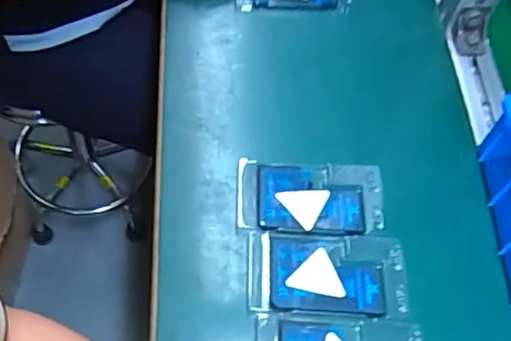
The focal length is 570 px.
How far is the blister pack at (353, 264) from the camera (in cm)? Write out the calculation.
Endpoints: (248, 272), (405, 278)
Real span ~ 13.0 cm
Span in pixels = sqrt((405 - 248)**2 + (278 - 272)**2) = 157 px
Depth = focal length * real span / span in pixels = 570 * 13.0 / 157 = 47.2 cm
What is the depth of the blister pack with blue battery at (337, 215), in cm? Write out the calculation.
Endpoints: (237, 194), (382, 202)
Real span ~ 12.9 cm
Span in pixels = sqrt((382 - 237)**2 + (202 - 194)**2) = 145 px
Depth = focal length * real span / span in pixels = 570 * 12.9 / 145 = 50.7 cm
